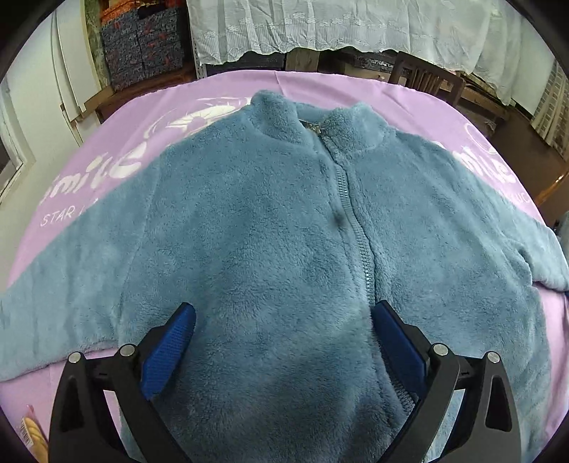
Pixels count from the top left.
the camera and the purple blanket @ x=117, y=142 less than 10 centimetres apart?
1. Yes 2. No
2
